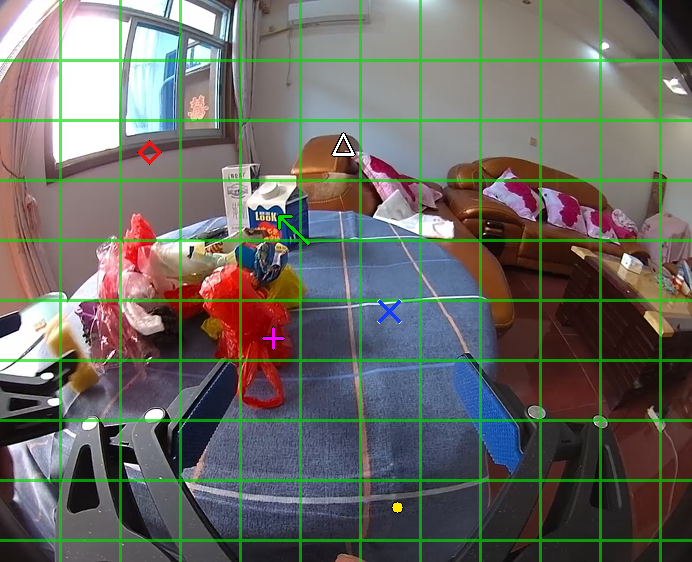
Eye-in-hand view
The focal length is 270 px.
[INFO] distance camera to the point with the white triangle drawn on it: 1459 mm
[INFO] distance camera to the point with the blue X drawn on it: 247 mm
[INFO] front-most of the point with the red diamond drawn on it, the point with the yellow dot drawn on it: the point with the yellow dot drawn on it
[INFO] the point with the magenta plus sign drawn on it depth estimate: 177 mm
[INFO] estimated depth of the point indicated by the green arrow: 372 mm
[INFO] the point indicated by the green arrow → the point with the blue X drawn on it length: 221 mm
